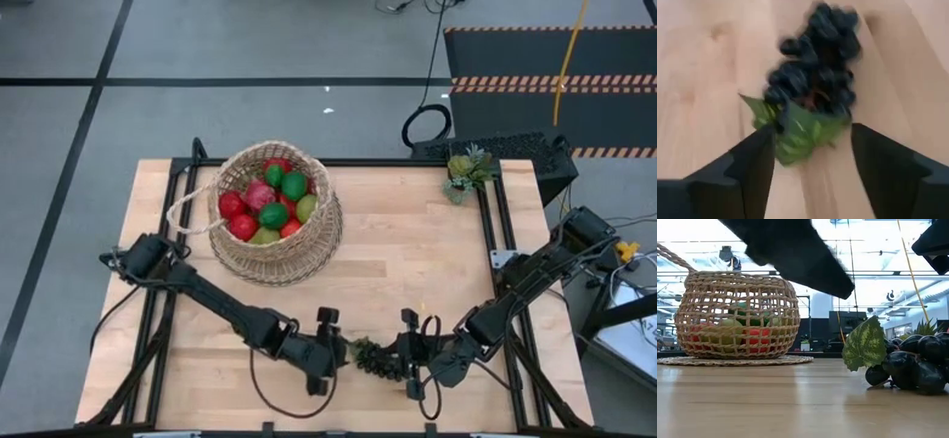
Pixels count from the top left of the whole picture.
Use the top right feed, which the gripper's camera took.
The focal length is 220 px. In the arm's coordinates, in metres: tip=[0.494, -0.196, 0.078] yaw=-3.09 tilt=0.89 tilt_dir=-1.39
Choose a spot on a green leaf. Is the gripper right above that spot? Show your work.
Green leaf: at (800, 132)
Spot straight below the gripper: (820, 169)
Offset right in the image ~ -0.009 m
Offset up in the image ~ 0.012 m
Image right, in the arm's axes = (cos(yaw), sin(yaw)) = (cos(-3.09), sin(-3.09)) = (-0.999, -0.052)
Image up, in the arm's axes = (-sin(yaw), cos(yaw)) = (0.052, -0.999)
Move = offset right * image right + offset up * image up = -0.009 * (-0.999, -0.052) + 0.012 * (0.052, -0.999) = (0.010, -0.012) m
Target = tip + move = (0.494, -0.196) + (0.010, -0.012) = (0.504, -0.208) m
Distance to move = sqrt(0.010**2 + (-0.012)**2) = 0.016 m
Lined up (within 0.02 m)? 0.016 < 0.02, so yes
